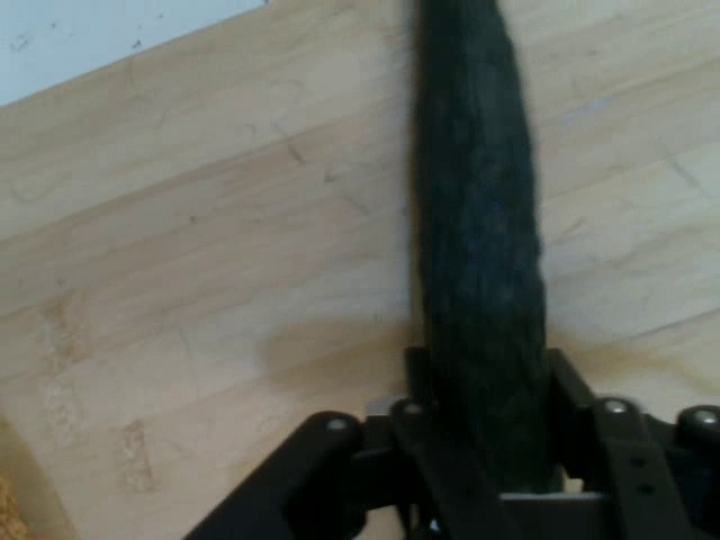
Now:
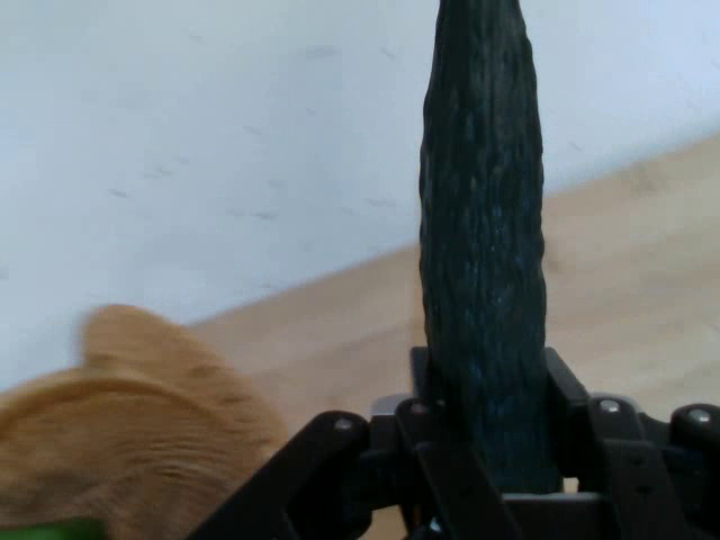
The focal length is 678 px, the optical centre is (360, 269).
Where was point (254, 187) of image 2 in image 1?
out of view
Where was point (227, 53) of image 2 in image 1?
out of view
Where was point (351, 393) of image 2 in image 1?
[101, 299]
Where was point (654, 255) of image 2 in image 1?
[593, 57]
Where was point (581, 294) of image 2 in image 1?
hidden
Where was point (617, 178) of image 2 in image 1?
out of view
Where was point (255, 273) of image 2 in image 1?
out of view
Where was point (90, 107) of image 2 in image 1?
out of view
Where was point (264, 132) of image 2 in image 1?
out of view
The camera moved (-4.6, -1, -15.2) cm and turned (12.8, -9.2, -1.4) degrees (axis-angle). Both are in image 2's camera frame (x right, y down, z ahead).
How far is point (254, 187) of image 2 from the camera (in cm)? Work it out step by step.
Match in image 1: out of view, so can't triangulate
Estimated depth ≈ 46.2 cm
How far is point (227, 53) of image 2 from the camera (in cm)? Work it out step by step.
Match in image 1: out of view, so can't triangulate
Estimated depth ≈ 50.1 cm
